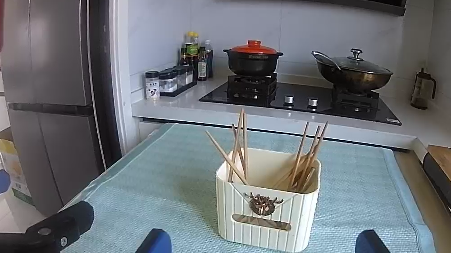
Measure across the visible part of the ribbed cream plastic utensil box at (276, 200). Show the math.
Actual size ~ 15.6 cm
Edge pixels: (216, 189), (315, 207)
Size in pixels = sqrt((315 - 216)**2 + (207 - 189)**2) = 101 px
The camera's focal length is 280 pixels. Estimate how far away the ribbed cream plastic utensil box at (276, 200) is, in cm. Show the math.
Distance = focal length * actual size / size in pixels = 280 * 15.6 / 101 = 43.2 cm
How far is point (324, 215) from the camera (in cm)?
54.9
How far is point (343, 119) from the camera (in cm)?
91.9
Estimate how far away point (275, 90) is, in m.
1.198
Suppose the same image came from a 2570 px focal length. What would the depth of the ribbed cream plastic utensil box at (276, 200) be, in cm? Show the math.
Distance = focal length * actual size / size in pixels = 2570 * 15.6 / 101 = 397.0 cm
